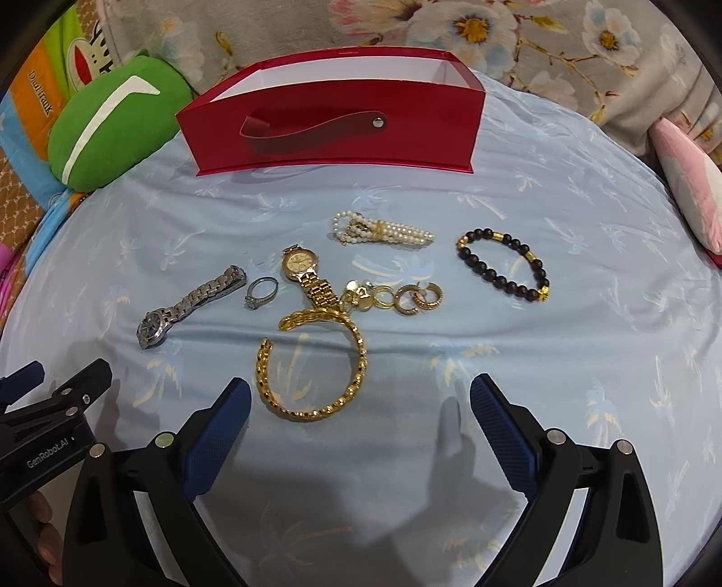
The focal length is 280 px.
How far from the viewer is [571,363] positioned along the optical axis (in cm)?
13.2

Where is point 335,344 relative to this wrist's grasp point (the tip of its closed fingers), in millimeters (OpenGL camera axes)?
(-15, 15, -18)

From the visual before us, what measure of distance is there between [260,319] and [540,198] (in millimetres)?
280

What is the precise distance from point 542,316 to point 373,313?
0.108 meters

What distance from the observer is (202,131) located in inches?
9.07

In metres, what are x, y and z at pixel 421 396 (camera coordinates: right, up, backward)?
(0.029, -0.045, -0.130)

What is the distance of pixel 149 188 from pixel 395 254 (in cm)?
35.4

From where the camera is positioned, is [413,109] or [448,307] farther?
[413,109]

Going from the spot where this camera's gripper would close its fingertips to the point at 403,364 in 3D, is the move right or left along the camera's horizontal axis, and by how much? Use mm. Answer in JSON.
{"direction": "right", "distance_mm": 20}

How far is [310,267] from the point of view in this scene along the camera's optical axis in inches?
6.75

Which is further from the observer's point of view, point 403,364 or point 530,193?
point 530,193

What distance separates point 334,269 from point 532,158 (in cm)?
31.5

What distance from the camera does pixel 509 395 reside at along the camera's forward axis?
12.6cm

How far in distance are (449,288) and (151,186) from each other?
396 millimetres

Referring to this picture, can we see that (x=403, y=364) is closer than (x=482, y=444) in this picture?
No

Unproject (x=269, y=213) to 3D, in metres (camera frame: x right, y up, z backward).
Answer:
(-0.077, 0.075, -0.216)

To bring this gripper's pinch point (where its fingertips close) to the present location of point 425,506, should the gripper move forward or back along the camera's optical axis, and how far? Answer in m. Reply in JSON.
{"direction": "back", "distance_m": 0.031}

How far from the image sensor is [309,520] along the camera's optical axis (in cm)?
9.6

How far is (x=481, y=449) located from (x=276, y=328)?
126 millimetres

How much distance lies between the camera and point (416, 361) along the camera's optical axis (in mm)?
141

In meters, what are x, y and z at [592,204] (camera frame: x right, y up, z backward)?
(0.273, 0.118, -0.233)

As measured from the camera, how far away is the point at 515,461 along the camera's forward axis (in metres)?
0.069

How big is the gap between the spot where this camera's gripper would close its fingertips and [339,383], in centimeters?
1.4

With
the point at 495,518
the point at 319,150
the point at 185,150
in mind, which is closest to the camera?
the point at 495,518

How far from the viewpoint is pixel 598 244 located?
194 mm

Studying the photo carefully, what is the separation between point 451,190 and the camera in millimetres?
229

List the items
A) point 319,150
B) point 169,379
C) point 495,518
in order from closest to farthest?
point 495,518, point 169,379, point 319,150
